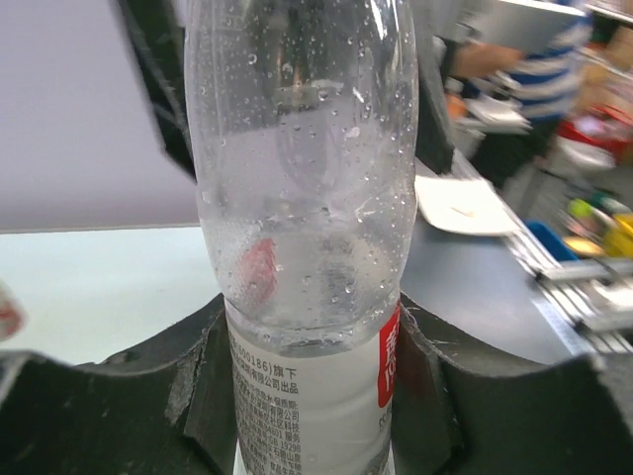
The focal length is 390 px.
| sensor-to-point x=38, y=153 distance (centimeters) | 70 |
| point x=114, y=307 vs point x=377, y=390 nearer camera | point x=377, y=390 |
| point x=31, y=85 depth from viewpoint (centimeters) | 63 |
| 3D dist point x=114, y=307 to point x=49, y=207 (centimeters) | 32 |
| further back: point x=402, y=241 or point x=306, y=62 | point x=402, y=241 |
